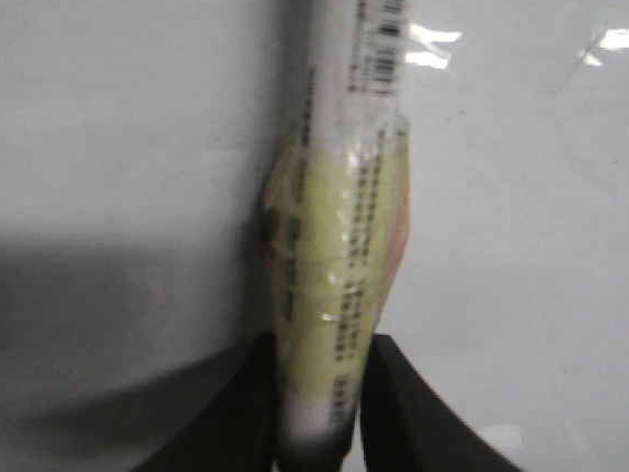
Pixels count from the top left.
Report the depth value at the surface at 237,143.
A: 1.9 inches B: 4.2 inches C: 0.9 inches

B

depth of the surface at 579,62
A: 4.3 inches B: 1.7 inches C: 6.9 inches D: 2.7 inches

A

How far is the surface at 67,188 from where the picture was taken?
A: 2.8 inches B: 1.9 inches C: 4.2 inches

C

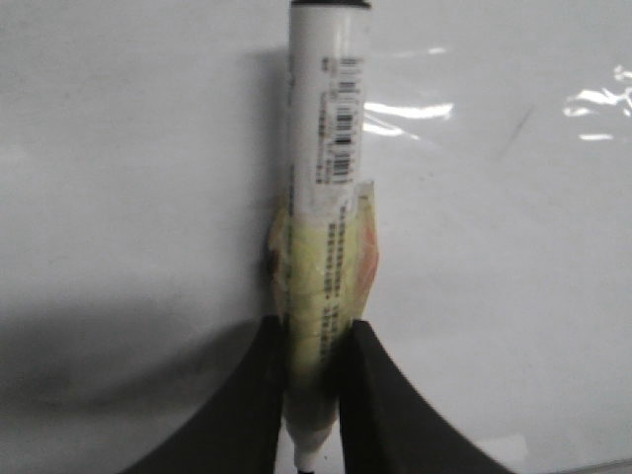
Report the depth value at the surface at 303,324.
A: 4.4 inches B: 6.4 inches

A

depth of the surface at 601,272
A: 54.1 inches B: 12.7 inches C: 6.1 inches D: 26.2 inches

C

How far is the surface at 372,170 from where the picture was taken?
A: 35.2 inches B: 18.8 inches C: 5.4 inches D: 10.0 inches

C

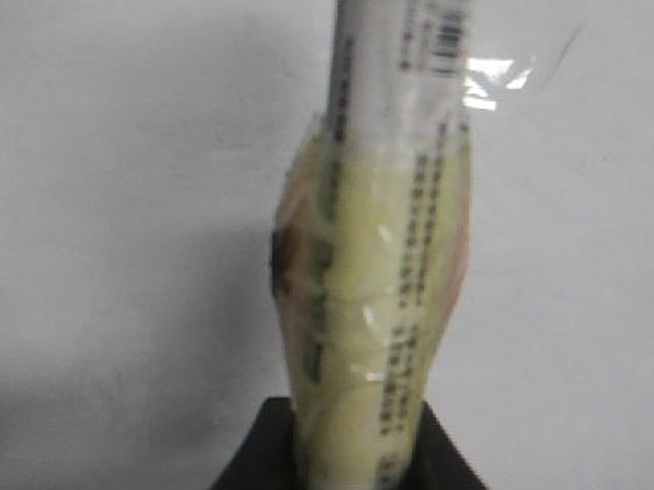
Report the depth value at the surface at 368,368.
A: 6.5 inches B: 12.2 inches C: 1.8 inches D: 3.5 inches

D

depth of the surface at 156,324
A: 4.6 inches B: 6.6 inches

B

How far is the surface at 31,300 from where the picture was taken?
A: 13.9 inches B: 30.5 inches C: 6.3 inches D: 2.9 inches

C

